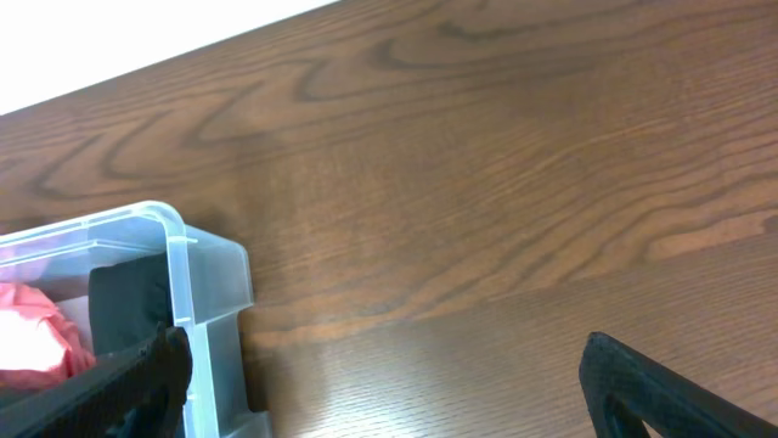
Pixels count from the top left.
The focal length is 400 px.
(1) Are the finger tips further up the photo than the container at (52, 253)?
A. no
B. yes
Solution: A
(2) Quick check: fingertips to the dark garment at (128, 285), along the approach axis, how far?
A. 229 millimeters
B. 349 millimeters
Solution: A
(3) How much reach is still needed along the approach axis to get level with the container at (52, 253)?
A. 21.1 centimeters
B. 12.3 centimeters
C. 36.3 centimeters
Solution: A
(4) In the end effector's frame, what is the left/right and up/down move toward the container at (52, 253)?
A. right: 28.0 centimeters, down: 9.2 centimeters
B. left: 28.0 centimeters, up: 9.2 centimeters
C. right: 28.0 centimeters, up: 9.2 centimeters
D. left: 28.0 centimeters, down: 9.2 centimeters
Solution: D
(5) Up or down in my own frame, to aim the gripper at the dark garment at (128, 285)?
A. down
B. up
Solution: A
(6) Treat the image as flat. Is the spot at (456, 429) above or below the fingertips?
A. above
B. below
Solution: B
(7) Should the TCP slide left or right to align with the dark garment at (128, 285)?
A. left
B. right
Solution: A
